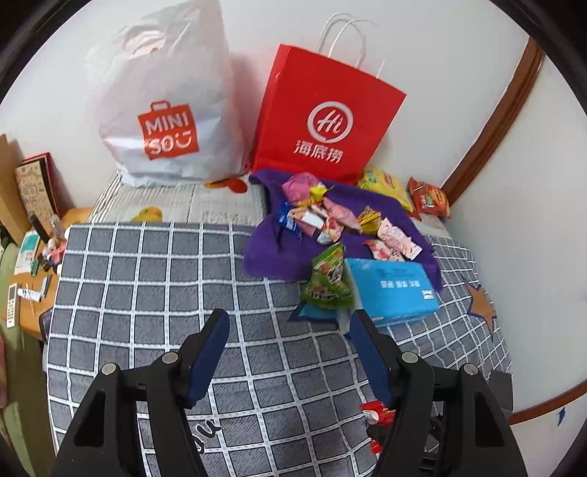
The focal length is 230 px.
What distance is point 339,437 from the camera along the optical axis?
7.12 inches

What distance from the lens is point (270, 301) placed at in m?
0.28

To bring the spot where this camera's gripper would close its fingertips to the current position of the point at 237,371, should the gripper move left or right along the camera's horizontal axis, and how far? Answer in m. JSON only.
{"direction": "left", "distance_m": 0.055}

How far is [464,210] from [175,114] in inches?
34.67

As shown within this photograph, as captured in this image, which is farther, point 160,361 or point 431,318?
point 431,318

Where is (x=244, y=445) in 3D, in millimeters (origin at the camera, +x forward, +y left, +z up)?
(158, 44, -186)

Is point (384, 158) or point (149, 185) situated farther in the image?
point (384, 158)

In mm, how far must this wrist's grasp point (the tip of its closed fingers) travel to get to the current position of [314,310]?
161

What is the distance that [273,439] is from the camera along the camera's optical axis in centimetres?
16.7

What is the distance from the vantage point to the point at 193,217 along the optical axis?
324mm

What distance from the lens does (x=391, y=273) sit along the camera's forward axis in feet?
0.94

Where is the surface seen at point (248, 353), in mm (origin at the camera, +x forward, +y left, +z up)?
(228, 45, -107)

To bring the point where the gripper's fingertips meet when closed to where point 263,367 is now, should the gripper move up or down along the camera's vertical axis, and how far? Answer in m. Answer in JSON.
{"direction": "down", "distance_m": 0.087}

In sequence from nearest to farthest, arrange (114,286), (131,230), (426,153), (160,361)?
(160,361)
(114,286)
(131,230)
(426,153)

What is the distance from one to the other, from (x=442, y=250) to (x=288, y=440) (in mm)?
549

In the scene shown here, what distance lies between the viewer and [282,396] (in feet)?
0.67

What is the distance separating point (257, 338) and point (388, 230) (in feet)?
1.00

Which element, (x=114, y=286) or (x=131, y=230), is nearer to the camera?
(x=114, y=286)

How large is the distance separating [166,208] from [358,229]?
31.9 centimetres

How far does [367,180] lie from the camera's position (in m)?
0.49

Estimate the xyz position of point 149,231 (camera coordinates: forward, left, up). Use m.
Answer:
(0.265, 0.192, 0.032)

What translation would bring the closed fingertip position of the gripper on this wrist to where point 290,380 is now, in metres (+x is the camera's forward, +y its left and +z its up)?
(0.089, -0.001, -0.102)

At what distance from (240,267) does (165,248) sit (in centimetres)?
10.6

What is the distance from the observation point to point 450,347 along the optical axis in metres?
0.31

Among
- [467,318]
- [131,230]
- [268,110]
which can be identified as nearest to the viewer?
[131,230]

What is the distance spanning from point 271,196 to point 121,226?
0.25 metres

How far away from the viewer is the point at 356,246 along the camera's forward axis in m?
0.38
